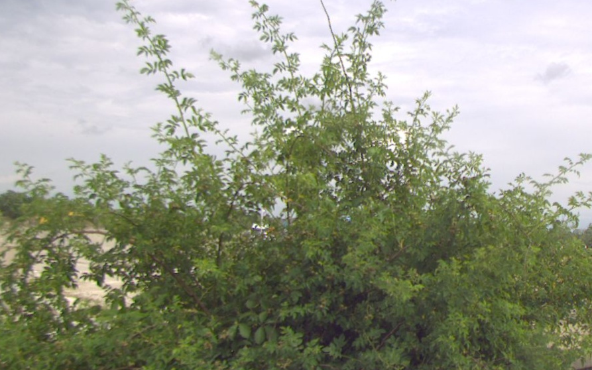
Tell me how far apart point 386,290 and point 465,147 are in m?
1.13

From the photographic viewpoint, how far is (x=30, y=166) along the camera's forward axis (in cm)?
272

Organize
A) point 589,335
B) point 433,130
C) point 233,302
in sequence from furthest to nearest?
point 589,335
point 433,130
point 233,302

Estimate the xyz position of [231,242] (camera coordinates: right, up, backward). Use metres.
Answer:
(-0.27, -0.24, -2.90)

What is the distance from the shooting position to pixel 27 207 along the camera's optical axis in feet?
9.09

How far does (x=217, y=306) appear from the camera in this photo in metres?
2.93

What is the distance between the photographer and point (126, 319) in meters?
3.01

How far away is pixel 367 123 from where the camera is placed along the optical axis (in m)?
3.30

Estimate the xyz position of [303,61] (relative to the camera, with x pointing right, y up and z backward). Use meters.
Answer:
(0.05, 0.57, -3.30)

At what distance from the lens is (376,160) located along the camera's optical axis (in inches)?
137

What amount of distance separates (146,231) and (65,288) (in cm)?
49

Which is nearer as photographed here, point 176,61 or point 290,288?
point 290,288

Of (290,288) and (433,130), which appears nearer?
(290,288)

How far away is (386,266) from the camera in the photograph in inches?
106

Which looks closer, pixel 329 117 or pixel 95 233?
pixel 95 233

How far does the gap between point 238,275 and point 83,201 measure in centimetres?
68

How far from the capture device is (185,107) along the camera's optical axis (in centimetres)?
306

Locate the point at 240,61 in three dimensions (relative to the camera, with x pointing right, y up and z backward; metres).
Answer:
(-0.26, 0.59, -3.46)

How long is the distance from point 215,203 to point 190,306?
2.14 ft

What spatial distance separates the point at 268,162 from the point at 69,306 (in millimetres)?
998

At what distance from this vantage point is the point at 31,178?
2541 mm

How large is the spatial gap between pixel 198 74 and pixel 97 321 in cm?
112

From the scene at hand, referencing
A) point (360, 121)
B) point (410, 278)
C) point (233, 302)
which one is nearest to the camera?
point (410, 278)
